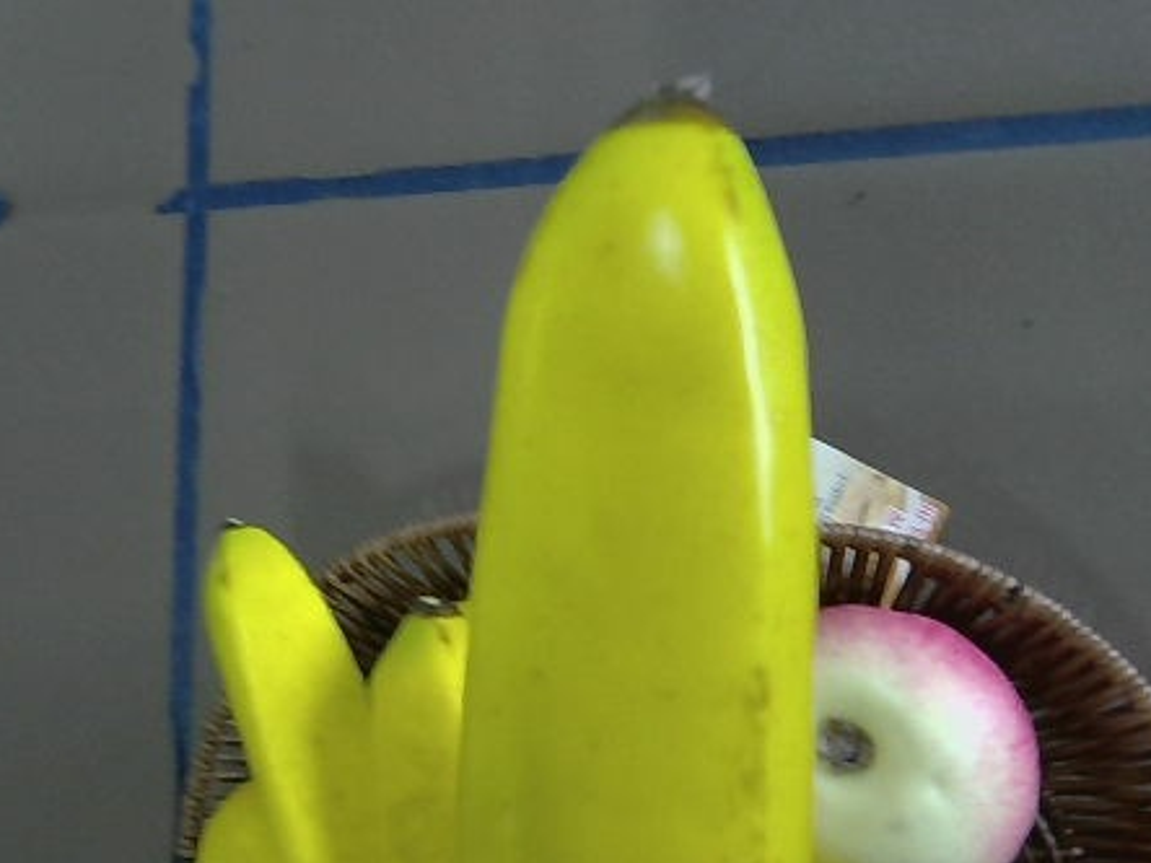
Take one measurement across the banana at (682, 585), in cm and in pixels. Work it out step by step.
Actual size ≈ 3.5 cm
Opposite edges: (473, 582), (815, 587)
Apparent size = √((815 - 473)² + (587 - 582)²) = 342 px
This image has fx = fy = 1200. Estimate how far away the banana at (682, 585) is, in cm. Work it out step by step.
Depth = focal length × actual size / apparent size = 1200 × 3.5 / 342 = 12.3 cm
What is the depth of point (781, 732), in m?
0.117
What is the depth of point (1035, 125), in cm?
37.1
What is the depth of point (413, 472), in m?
0.418
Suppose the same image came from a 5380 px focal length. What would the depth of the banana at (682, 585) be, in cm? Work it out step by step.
Depth = focal length × actual size / apparent size = 5380 × 3.5 / 342 = 55.1 cm
